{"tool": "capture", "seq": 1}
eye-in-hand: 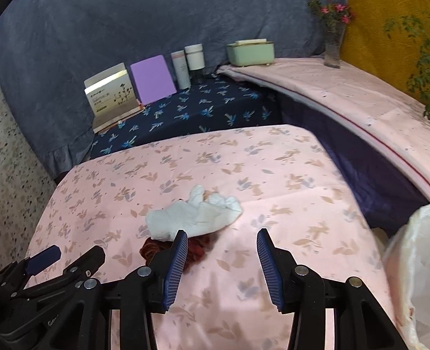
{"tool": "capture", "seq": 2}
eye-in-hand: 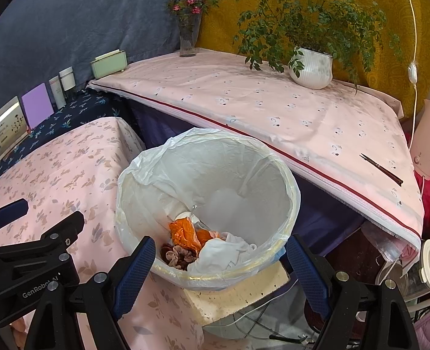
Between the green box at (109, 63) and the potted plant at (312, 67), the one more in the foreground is the potted plant.
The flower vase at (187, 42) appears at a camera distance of 91.1 centimetres.
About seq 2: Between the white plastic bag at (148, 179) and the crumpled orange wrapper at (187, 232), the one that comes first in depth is the white plastic bag.
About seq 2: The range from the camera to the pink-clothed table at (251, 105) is 38.5 centimetres.
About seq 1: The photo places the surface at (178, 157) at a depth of 36.1 centimetres.
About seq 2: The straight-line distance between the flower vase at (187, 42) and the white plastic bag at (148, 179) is 101.5 centimetres.
